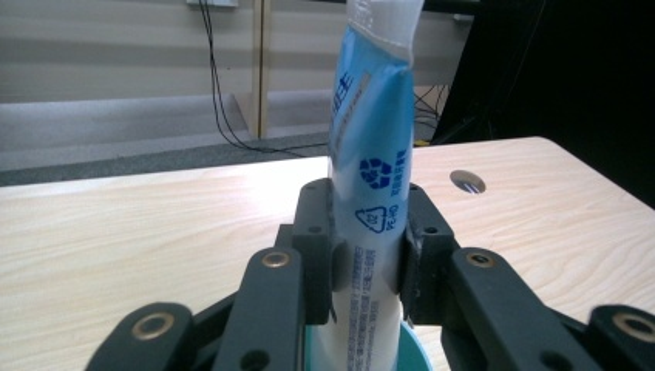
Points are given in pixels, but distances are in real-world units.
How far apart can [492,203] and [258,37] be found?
1.191 m

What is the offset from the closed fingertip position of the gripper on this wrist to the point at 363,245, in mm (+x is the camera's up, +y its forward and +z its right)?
(-7, -34, -1)

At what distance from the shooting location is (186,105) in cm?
173.2

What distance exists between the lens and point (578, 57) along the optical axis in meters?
1.125

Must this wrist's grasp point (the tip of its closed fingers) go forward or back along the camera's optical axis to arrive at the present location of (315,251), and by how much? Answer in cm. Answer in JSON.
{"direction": "back", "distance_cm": 3.6}

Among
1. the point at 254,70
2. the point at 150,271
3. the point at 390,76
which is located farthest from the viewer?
the point at 254,70

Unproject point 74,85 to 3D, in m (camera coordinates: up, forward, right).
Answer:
(0.356, 1.184, -0.901)

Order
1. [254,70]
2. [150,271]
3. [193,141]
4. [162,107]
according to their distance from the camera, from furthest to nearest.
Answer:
[162,107], [193,141], [254,70], [150,271]

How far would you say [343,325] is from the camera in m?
0.088

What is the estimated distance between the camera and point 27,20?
1.024m

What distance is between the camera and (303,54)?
1467mm

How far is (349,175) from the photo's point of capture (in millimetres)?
76

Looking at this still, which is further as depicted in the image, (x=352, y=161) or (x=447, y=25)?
(x=447, y=25)

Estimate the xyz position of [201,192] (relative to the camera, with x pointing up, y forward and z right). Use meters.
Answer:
(-0.007, 0.372, -0.140)

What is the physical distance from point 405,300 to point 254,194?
317 millimetres

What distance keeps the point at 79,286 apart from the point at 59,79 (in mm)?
1230

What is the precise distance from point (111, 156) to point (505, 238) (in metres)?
1.500

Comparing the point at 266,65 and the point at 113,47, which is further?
the point at 266,65

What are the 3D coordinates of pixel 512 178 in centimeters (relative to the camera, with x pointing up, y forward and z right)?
(1.1, 48.7, 26.9)

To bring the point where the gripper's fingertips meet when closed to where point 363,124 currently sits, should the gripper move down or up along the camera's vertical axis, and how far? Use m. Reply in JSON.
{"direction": "up", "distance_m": 0.020}

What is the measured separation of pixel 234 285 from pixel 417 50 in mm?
1674

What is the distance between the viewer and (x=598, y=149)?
1107mm

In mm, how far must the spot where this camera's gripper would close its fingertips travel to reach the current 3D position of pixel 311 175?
311

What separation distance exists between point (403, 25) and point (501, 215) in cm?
41.2

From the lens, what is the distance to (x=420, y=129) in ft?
6.672

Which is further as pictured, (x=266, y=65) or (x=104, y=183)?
(x=266, y=65)

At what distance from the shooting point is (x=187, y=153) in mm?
1503
